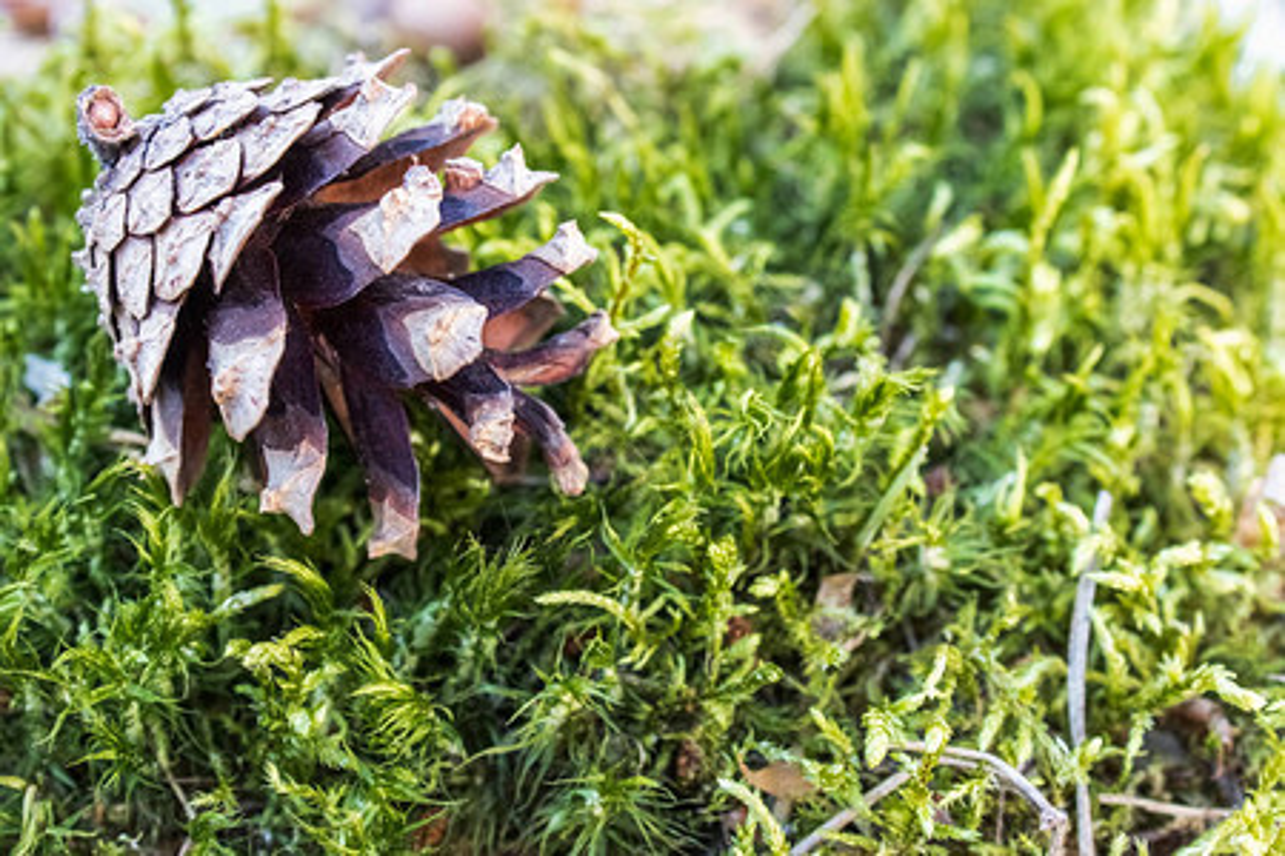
* **the pine cone scale at (247, 340) real width:** 6mm
* **distance from camera to the thin white stick at (1166, 808):** 144mm
* **grip width for the pine cone at (324, 286):** 39mm
